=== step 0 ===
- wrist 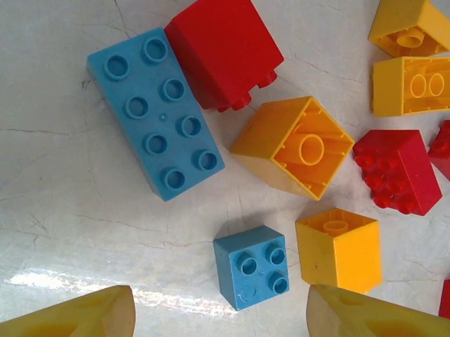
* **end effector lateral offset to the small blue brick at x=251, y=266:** Right 0.016m.
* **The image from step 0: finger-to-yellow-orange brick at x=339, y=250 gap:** 0.092m.
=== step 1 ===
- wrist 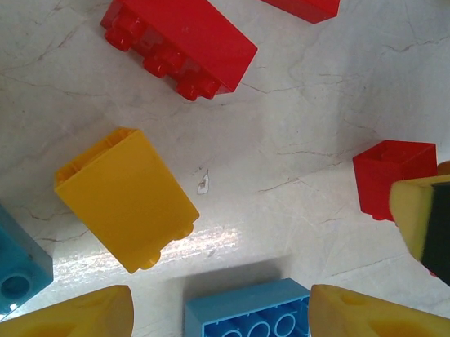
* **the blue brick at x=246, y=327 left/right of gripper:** Right.
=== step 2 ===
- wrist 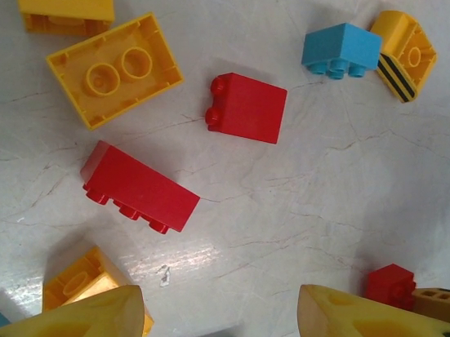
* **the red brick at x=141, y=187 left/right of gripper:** Left.
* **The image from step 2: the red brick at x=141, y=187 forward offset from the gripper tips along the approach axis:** 0.055m.
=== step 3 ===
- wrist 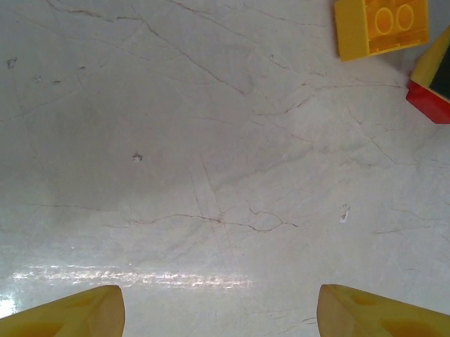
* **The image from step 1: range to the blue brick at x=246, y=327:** 0.150m.
